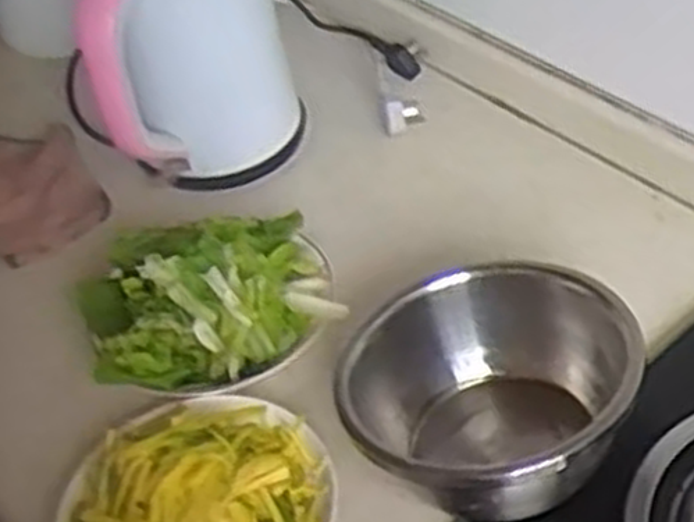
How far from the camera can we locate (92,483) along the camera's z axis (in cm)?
76.5

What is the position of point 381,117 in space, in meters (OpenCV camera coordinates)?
(0.033, -0.137, 1.051)

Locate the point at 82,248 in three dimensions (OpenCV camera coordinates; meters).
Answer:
(-0.235, -0.011, 1.005)

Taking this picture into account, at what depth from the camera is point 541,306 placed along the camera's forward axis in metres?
0.776

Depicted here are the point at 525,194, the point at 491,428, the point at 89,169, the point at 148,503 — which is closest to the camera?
the point at 148,503

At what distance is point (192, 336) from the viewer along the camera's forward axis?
31.82 inches

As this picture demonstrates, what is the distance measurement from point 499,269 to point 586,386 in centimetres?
10.5

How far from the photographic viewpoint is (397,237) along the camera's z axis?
999 millimetres

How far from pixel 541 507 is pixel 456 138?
0.447m

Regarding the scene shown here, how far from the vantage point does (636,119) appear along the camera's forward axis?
96.1 cm

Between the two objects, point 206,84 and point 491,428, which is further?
point 206,84

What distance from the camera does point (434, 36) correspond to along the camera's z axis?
1.132 m

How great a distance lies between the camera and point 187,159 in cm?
104.1

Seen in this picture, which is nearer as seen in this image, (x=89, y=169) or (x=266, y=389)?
(x=266, y=389)

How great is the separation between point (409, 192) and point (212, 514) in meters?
0.418

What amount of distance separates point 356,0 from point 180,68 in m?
0.325

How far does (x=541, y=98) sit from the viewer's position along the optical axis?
103.2 cm

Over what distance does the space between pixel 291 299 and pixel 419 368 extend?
0.112m

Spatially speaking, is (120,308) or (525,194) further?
(525,194)

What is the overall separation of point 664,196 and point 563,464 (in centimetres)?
38.9

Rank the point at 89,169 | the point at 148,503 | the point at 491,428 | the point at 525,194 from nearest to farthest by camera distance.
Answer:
1. the point at 148,503
2. the point at 491,428
3. the point at 525,194
4. the point at 89,169

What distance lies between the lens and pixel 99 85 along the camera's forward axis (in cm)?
110.0

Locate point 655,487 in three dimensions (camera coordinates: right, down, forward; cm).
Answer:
(20.9, 15.4, 72.7)
